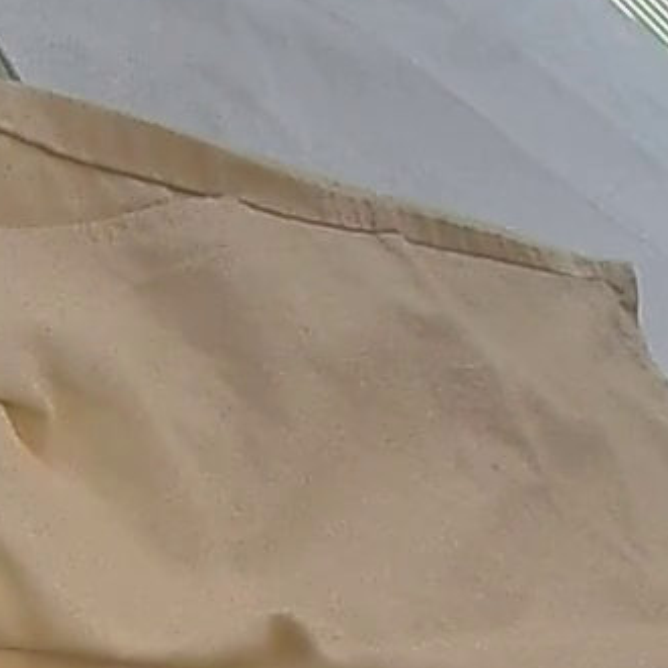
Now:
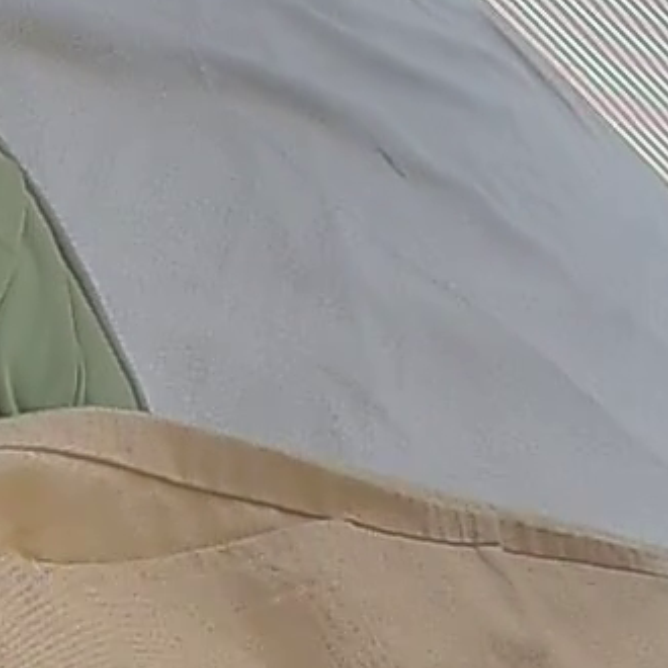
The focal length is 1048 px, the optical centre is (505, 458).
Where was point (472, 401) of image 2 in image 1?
[360, 112]
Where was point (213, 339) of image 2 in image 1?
[88, 44]
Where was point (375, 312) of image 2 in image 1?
[252, 28]
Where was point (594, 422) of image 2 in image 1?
[486, 139]
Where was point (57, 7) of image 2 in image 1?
out of view
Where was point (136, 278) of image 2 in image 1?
out of view
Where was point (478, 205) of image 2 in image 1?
out of view
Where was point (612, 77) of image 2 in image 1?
out of view
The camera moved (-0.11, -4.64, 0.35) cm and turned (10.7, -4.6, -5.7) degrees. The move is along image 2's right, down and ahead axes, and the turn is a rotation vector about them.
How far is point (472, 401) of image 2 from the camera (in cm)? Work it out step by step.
In image 1: (360, 112)
Lens distortion: too large to triangulate
Depth by eye ≈ 48.0 cm
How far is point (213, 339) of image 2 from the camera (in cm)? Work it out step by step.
In image 1: (88, 44)
Lens distortion: too large to triangulate
Depth by eye ≈ 35.0 cm
